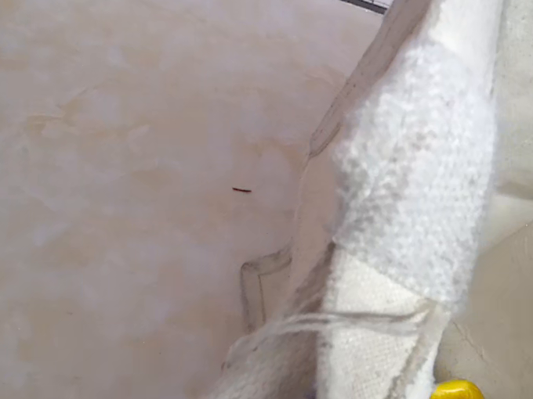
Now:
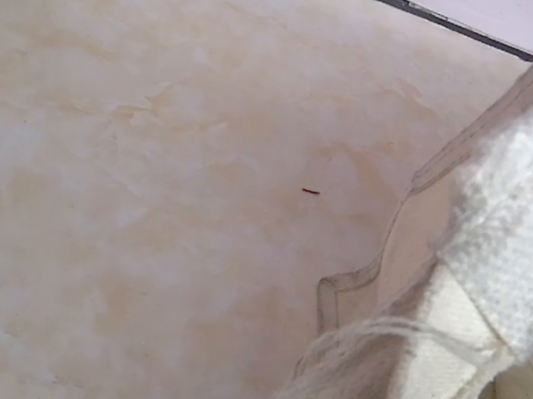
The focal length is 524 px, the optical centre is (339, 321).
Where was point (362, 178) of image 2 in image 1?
[294, 172]
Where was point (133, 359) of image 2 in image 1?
[63, 383]
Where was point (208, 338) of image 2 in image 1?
[143, 353]
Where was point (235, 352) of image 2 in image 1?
[172, 364]
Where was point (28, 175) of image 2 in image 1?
out of view
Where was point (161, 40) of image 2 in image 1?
[70, 43]
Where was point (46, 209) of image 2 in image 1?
out of view
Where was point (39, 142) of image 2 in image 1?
out of view
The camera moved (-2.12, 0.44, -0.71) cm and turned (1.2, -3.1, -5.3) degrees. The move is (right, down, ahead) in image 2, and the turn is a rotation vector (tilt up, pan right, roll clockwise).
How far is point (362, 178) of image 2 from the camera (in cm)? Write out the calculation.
In image 1: (294, 172)
Lens distortion: small, but non-square pixels can throw off triangulation
Depth ≈ 42.4 cm
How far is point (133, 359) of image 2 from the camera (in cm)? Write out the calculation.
In image 1: (63, 383)
Lens distortion: small
With the camera's turn undone = (63, 383) rotated by (-1.2, 3.1, 5.3) degrees = (93, 368)
Parallax in x = 93 − 133 = -40 px
Pixels from centre = 93 − 339 = -246 px
Depth = (focal length × move right − pixels from centre × move ahead) / parallax = (524 × (-2.12) − (-246) × (-0.71)) / (-40) = (-1110.88 − 174.66) / (-40) = -1285.54 / (-40) = 32.1 cm
